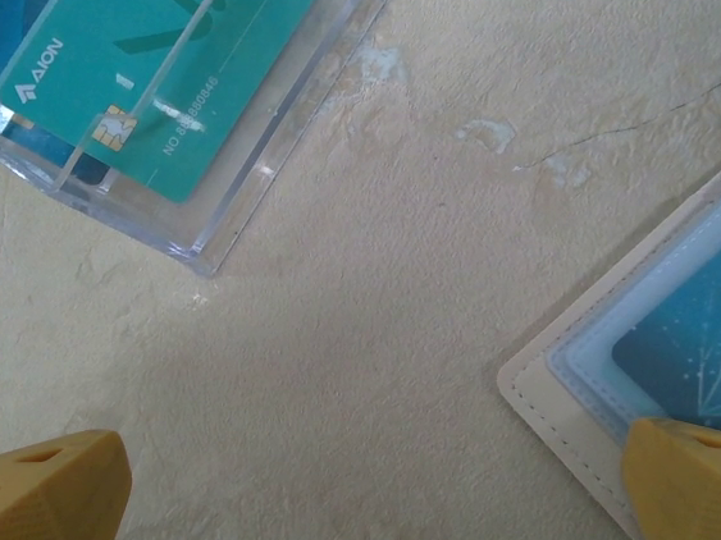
[request] Do you think the point at 158,76 or the point at 629,485 is closer to the camera? Answer in JSON.
[reply] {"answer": "point at 629,485"}
[request] Do you think the point at 428,481 or the point at 128,511 is closer to the camera? Answer in JSON.
[reply] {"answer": "point at 428,481"}
[request] Compute the depth of the point at 258,95 in camera coordinates. (in cm) Answer in JSON.
[reply] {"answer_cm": 16.0}
[request] From where this photo was taken, how far away is the point at 429,40 (cm)? Answer in JSON.
[reply] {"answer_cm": 14.5}
